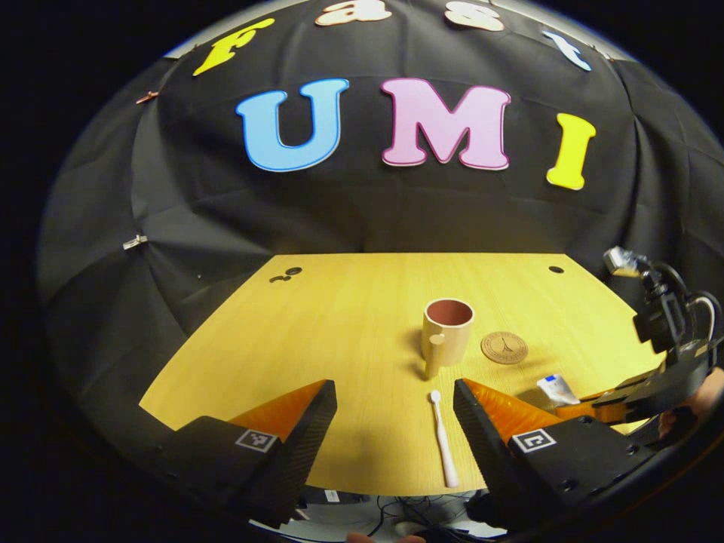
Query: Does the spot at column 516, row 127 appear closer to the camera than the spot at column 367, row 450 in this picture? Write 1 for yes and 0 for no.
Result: 0
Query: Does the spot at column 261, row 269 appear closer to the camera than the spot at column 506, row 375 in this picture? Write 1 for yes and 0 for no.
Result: 0
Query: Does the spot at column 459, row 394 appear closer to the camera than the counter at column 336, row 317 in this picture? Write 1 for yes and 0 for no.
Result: 1
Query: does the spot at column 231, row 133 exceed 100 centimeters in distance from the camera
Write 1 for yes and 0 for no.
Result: 0
